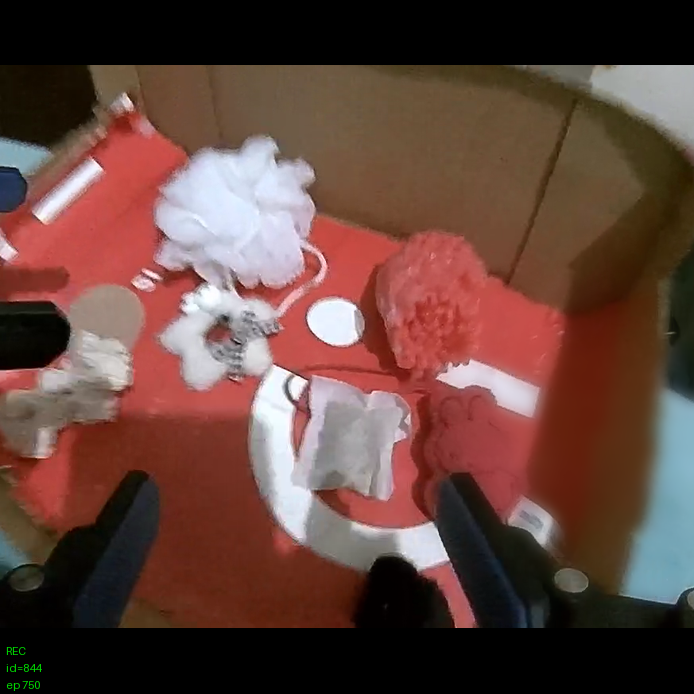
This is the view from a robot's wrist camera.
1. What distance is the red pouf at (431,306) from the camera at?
Looks like 226mm.
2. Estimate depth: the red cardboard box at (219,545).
Around 199mm.
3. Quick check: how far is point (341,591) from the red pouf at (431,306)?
Estimated: 134mm.
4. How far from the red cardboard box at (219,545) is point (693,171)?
Looks like 276mm.
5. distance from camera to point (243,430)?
About 232mm from the camera.
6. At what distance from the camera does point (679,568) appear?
Roughly 205mm.
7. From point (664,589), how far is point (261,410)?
It's about 240mm.
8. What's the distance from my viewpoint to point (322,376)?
Roughly 242mm.
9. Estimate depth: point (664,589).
Estimated at 198mm.
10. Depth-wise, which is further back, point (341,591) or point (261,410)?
Point (261,410), by depth.
